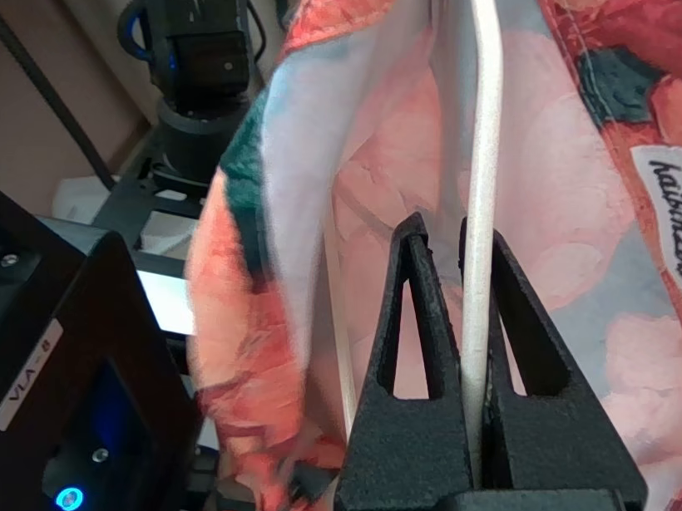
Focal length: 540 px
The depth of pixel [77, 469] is 41.0 cm.
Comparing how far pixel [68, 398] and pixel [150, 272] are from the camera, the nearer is pixel [68, 398].
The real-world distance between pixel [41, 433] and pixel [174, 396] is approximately 14.7 cm.
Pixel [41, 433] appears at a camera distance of 23.0 cm.
